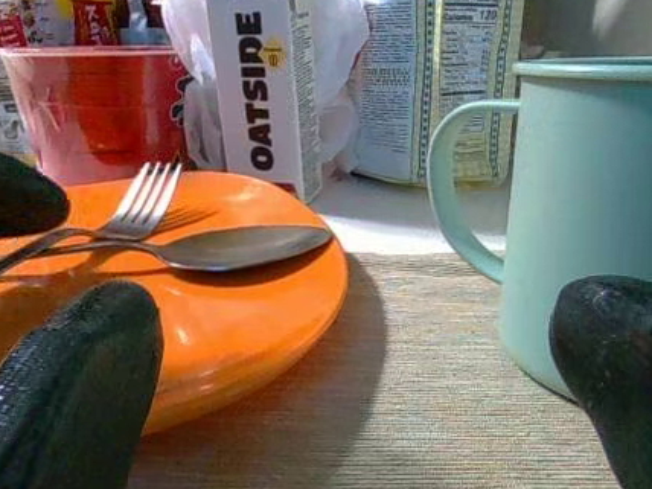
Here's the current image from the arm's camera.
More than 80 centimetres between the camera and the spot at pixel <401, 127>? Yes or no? no
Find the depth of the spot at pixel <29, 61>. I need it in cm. 32.9
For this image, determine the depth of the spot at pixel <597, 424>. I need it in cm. 9.0
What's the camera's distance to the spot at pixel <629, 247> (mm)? 132
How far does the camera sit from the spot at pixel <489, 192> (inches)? 13.9
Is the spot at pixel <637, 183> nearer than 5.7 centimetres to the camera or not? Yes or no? no
